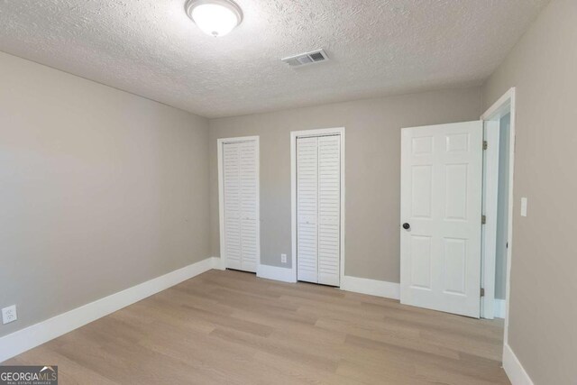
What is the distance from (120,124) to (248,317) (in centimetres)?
251

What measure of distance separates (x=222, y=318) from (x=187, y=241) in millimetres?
1466

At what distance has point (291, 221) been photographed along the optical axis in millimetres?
3664

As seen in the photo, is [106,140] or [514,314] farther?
[106,140]

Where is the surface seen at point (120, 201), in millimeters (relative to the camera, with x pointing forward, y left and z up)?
(2855, 1860, -100)

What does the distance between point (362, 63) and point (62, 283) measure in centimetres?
334

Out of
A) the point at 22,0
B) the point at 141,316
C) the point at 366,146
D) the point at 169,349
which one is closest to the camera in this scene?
the point at 22,0

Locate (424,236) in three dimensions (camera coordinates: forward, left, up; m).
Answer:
(2.83, -1.49, -0.48)

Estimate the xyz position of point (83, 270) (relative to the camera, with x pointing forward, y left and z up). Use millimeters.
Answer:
(2529, 2009, -760)

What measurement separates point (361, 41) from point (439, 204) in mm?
1854

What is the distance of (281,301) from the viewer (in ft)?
10.0

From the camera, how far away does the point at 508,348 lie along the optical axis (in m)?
1.90

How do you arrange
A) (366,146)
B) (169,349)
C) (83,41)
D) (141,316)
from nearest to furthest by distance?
(83,41) → (169,349) → (141,316) → (366,146)

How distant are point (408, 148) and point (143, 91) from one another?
9.84 ft

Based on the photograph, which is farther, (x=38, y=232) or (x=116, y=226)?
(x=116, y=226)

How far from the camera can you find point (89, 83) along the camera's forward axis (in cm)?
254

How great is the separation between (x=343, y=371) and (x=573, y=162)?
188cm

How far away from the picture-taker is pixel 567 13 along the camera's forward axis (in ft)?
4.24

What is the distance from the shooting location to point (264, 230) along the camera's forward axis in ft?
12.6

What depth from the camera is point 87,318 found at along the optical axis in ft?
8.35

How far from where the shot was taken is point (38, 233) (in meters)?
2.21

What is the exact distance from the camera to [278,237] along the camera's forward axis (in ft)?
12.4

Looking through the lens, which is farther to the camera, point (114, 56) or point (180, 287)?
point (180, 287)
